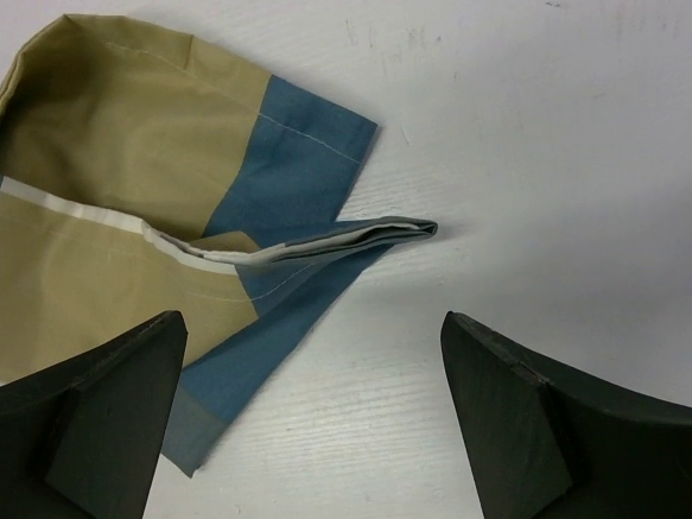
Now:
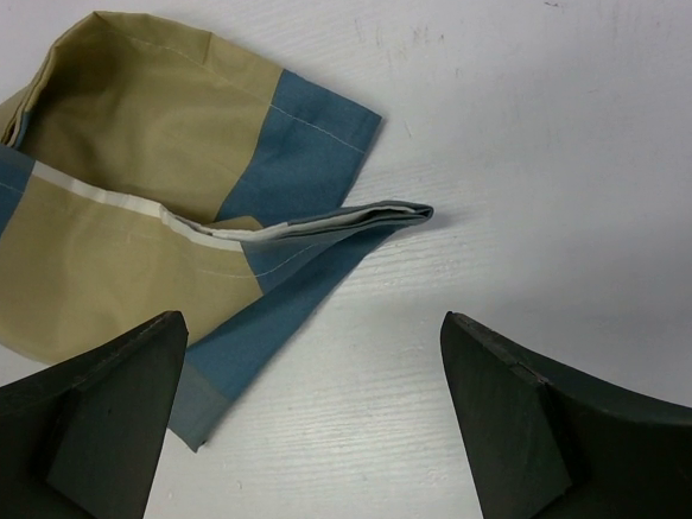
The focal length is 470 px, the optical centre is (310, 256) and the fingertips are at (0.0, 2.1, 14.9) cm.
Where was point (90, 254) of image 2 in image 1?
[69, 274]
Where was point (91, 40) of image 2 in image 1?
[62, 45]
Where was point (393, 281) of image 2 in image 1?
[393, 295]
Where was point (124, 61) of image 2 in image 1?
[98, 66]
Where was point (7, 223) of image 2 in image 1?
out of view
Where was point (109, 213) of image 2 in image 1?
[87, 229]
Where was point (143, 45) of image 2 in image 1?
[118, 49]
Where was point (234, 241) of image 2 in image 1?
[227, 264]
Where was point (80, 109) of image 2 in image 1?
[51, 118]
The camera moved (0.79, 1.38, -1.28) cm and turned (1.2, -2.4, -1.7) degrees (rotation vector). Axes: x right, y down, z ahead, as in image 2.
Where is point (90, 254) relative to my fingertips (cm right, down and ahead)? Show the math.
Match in image 1: (69, 274)
Lens distortion: small
Without the rotation = (69, 274) rotated by (-1.2, 2.4, 1.7) degrees = (93, 277)
Parallax in y = 277 - 254 = 23 px
Pixels from centre = 277 - 256 = 21 px
Depth = (focal length * move down - pixels from centre * move ahead) / parallax = (470 * 1.38 - 21 * (-1.28)) / 23 = (648.6 - (-26.88)) / 23 = 675.48 / 23 = 29.4 cm
Right of the camera = (x - centre x) * depth / focal length = (90 - 310) * 29.4 / 470 = -13.8 cm
Down from the camera = (y - centre y) * depth / focal length = (254 - 256) * 29.4 / 470 = -0.1 cm
Offset = (right, down, depth) - fingertips = (-13.8, -0.1, 29.4) - (0.0, 2.1, 14.9) = (-13.8, -2.2, 14.5) cm
Between the fingers? no
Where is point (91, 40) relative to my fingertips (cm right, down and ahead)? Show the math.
Match in image 1: (62, 45)
Lens distortion: small
Without the rotation = (62, 45) rotated by (-1.2, 2.4, 1.7) degrees = (95, 54)
Parallax in y = 54 - 40 = 14 px
Pixels from centre = 54 - 256 = -202 px
Depth = (focal length * move down - pixels from centre * move ahead) / parallax = (470 * 1.38 - (-202) * (-1.28)) / 14 = (648.6 - 258.56) / 14 = 390.04 / 14 = 27.9 cm
Right of the camera ≈ -13.2 cm
Down from the camera ≈ -13.0 cm
Offset = (right, down, depth) - fingertips = (-13.2, -13.0, 27.9) - (0.0, 2.1, 14.9) = (-13.2, -15.1, 13.0) cm
Between the fingers? no
